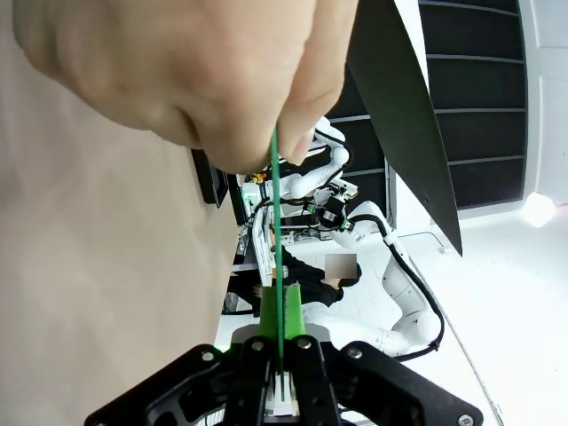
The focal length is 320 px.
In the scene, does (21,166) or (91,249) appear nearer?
(21,166)

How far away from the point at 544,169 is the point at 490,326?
10.281 ft

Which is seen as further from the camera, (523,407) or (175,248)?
(523,407)

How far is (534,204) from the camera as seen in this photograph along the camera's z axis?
2.388 m

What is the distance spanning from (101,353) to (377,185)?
4.998 metres

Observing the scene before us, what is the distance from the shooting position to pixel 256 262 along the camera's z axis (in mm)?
2059

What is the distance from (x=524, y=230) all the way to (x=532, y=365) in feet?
9.059

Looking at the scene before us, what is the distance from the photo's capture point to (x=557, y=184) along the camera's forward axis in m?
3.802

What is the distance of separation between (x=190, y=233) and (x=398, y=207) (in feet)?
14.985

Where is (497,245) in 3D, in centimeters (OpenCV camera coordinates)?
(320.7, 41.4, 408.2)

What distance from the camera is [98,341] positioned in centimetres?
25.1

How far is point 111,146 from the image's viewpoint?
325mm

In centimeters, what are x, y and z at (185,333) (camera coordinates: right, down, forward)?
(-15.3, 17.9, 46.1)

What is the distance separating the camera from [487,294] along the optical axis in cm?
328.4

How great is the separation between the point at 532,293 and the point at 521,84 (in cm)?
339.9

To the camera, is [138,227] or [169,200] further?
[169,200]

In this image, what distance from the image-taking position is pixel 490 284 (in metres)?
3.424

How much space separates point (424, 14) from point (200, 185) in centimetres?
458.3

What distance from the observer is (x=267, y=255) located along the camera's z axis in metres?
2.261

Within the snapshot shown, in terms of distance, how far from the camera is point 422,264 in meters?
4.120

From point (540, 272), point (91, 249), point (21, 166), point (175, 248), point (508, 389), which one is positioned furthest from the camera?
point (540, 272)

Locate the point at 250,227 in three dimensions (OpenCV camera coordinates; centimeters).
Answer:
(-19.9, 5.9, 192.7)

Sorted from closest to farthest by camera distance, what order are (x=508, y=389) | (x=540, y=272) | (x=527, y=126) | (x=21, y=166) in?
(x=21, y=166), (x=508, y=389), (x=540, y=272), (x=527, y=126)
